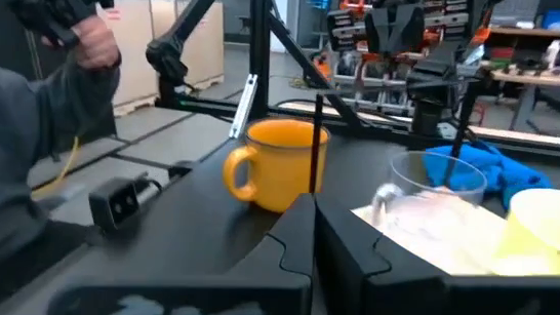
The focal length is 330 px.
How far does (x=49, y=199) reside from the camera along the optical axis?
2.692 ft

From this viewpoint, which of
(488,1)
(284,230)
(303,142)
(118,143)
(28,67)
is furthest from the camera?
(118,143)

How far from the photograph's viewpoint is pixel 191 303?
0.120ft

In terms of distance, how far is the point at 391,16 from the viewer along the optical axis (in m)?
0.41

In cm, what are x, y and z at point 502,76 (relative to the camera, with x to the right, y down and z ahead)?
(120.8, -44.1, 179.5)

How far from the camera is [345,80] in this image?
2.05 m

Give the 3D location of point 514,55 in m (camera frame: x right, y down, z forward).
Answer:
(1.485, -0.643, 2.085)

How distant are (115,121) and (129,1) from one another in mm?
977

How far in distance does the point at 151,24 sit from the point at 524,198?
3.20 m

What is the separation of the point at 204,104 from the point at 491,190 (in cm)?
58.5

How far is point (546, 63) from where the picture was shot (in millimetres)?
1969

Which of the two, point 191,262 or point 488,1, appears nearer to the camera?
point 191,262

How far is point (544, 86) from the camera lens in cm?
174.8

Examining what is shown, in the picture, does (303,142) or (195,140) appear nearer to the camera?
(303,142)

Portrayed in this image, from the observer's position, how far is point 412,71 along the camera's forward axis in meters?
0.62

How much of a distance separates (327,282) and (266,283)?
54 millimetres

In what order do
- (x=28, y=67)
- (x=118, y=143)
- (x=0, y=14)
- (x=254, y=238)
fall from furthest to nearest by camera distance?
(x=118, y=143) → (x=28, y=67) → (x=0, y=14) → (x=254, y=238)

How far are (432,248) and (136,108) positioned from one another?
10.309 ft

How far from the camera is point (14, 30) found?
5.568 ft

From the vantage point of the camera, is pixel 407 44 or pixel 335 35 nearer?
pixel 407 44

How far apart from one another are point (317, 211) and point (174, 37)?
731 millimetres

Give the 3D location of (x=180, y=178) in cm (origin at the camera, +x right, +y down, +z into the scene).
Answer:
(-14.8, 3.0, 49.6)

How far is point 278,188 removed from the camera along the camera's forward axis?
0.40 metres
